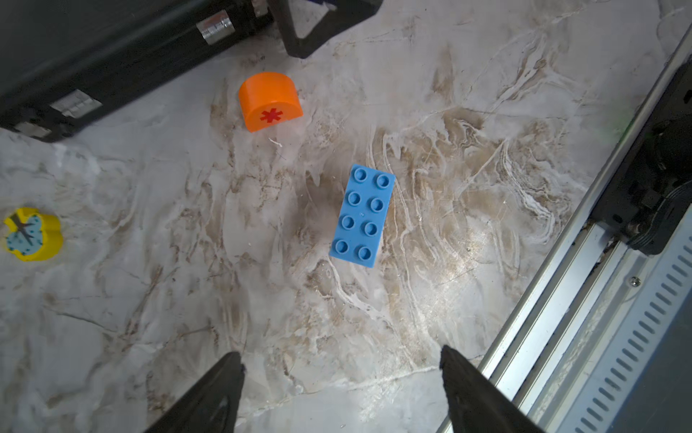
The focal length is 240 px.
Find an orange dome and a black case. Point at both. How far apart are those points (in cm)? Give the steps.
Orange dome: pixel (270, 101), depth ≈ 24.1 cm
Black case: pixel (93, 48), depth ≈ 22.3 cm
Gap across the image ≈ 16.0 cm
Depth gap = 24.1 - 22.3 = 1.8 cm
Straight-line distance = √(gap across the image² + depth gap²) = √(16.0² + 1.8²) = 16.1 cm
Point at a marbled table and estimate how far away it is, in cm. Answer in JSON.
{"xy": [149, 300], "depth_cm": 26.5}
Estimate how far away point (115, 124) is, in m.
0.283
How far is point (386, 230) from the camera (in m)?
0.264
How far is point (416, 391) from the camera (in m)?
0.250
